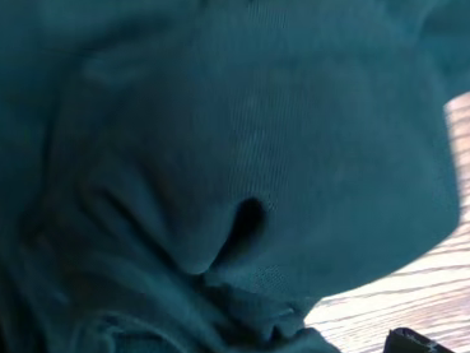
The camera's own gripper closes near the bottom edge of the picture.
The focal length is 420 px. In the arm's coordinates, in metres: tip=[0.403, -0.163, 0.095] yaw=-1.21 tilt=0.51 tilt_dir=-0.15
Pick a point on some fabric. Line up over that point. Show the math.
Fabric: at (124, 260)
Going straight down, the gripper lands at: (144, 287)
Error right in the picture: about -0.007 m
Error up in the picture: about 0.009 m
Picture right, in the arm's axes = (cos(yaw), sin(yaw)) = (cos(-1.21), sin(-1.21)) = (0.353, -0.936)
Picture up, in the arm's axes = (-sin(yaw), cos(yaw)) = (0.936, 0.353)
Move = error right * picture right + error up * picture up = -0.007 * (0.353, -0.936) + 0.009 * (0.936, 0.353) = (0.006, 0.010) m
Goal = tip + move = (0.403, -0.163) + (0.006, 0.010) = (0.409, -0.153) m
Distance to move = sqrt(0.006^2 + 0.010^2) = 0.012 m
Lined up before the move (within 0.02 m)? 0.012 < 0.02, so yes
